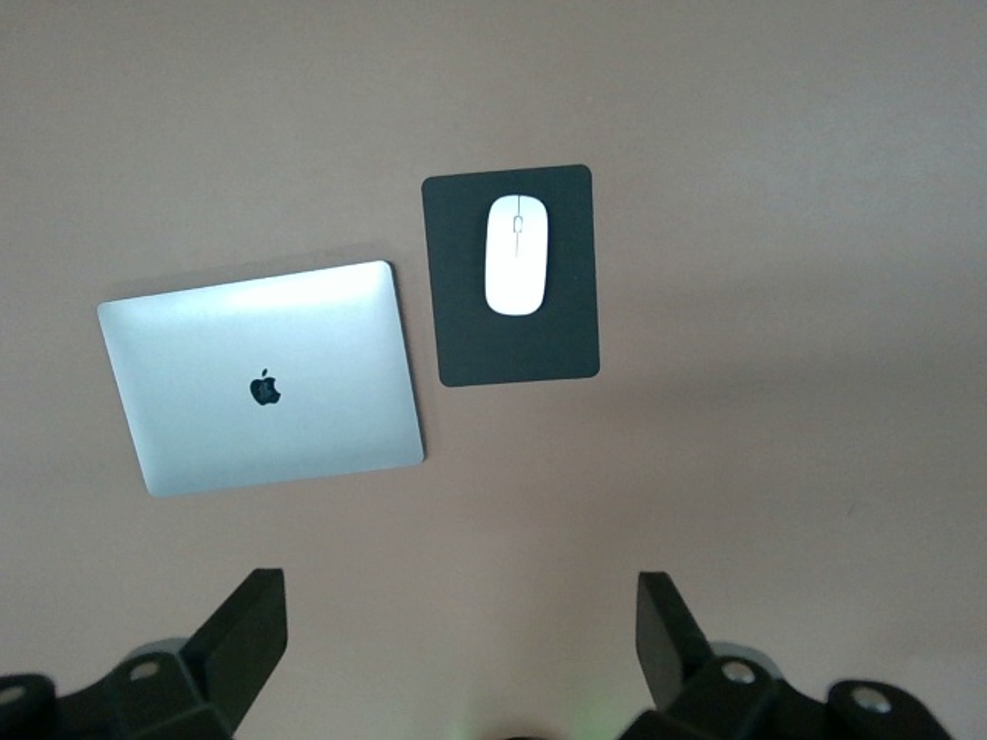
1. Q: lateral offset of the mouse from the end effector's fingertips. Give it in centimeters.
2.6cm to the right.
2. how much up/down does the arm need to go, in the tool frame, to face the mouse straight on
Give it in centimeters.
12.5cm up.
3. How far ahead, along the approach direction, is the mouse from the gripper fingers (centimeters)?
~42.9cm.
